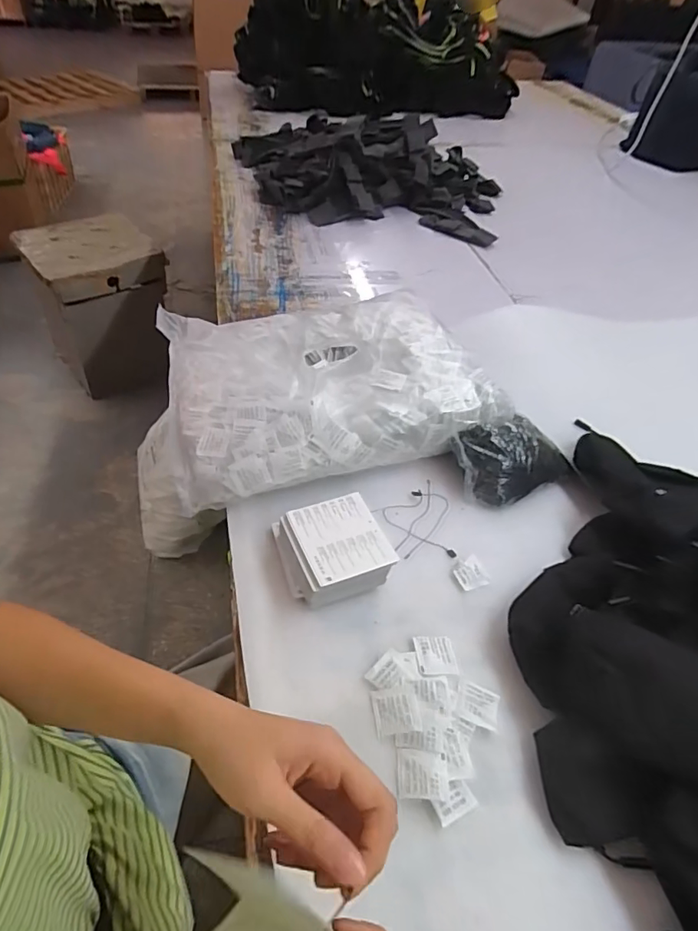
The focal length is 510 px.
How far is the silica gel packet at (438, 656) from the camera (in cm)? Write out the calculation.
Endpoints: (415, 656), (456, 656)
True size: about 4.2 cm
Apparent size = 456 - 415 = 41 px
Distance = focal length * true size / apparent size = 510 * 4.2 / 41 = 52.2 cm
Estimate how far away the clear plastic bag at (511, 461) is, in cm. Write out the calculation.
Endpoints: (466, 493), (562, 452)
True size: about 13.6 cm
Apparent size = sqrt((562 - 466)^2 + (493 - 452)^2) = 104 px
Distance = focal length * true size / apparent size = 510 * 13.6 / 104 = 66.7 cm
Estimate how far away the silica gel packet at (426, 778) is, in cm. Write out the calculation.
Endpoints: (422, 750), (422, 800)
True size: about 4.3 cm
Apparent size = 800 - 750 = 50 px
Distance = focal length * true size / apparent size = 510 * 4.3 / 50 = 43.9 cm
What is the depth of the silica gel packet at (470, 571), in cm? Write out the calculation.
Endpoints: (456, 557), (473, 590)
True size: about 4.3 cm
Apparent size = sqrt((473 - 456)^2 + (590 - 557)^2) = 37 px
Distance = focal length * true size / apparent size = 510 * 4.3 / 37 = 59.3 cm
